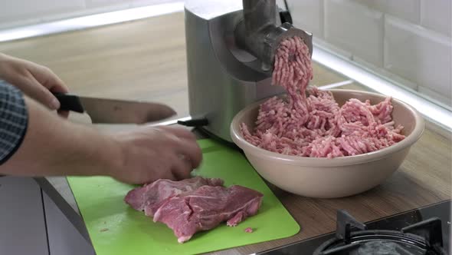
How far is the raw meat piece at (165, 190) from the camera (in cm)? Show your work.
Edges: (124, 201), (223, 181)
Real span ≈ 14.4 cm
Span in the image = √((223 - 124)² + (201 - 181)²) = 101 px
Focal length ≈ 1020 px
Distance from the camera = focal length · real span / span in the image = 1020 · 14.4 / 101 = 145.4 cm
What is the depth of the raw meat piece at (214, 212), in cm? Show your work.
Edges: (163, 223), (260, 192)
Real span ≈ 14.1 cm
Span in the image = √((260 - 163)² + (223 - 192)²) = 102 px
Distance from the camera = focal length · real span / span in the image = 1020 · 14.1 / 102 = 141.0 cm
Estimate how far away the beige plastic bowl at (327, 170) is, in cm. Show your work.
Edges: (244, 154), (424, 123)
Real span ≈ 24.9 cm
Span in the image = √((424 - 244)² + (154 - 123)²) = 183 px
Distance from the camera = focal length · real span / span in the image = 1020 · 24.9 / 183 = 138.8 cm
